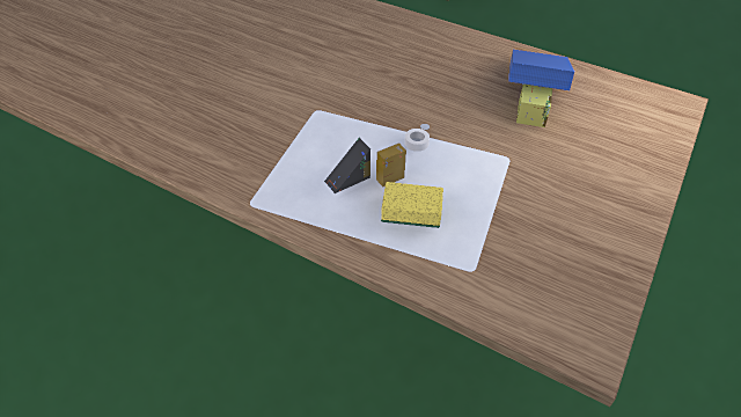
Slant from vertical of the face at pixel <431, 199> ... 90°
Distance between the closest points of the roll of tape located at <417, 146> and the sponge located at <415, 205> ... 136 millimetres
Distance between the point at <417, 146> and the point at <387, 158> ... 138 millimetres
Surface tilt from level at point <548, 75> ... 67°
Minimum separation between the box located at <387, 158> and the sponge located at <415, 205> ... 22 millimetres
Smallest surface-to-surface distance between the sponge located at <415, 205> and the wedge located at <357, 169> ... 57 millimetres
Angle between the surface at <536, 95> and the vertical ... 90°
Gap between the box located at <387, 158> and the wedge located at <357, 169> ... 13 millimetres
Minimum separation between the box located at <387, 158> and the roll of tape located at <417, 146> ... 70 millimetres
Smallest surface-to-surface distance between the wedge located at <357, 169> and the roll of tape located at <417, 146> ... 115 millimetres
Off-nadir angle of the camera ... 43°
